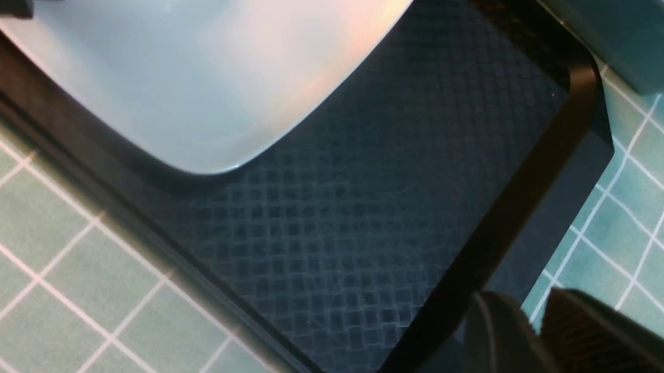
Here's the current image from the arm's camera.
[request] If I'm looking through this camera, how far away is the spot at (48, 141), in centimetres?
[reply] 29.7 centimetres.
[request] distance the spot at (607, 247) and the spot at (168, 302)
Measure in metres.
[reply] 0.292 metres.
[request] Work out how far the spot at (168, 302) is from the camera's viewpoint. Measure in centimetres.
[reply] 30.0 centimetres.
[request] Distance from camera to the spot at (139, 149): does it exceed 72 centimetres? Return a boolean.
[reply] False
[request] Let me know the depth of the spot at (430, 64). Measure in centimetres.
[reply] 38.1 centimetres.
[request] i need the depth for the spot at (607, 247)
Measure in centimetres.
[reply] 39.3 centimetres.
